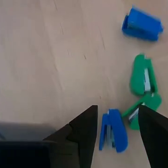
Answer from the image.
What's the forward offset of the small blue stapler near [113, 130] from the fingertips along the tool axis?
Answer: 2.0 centimeters
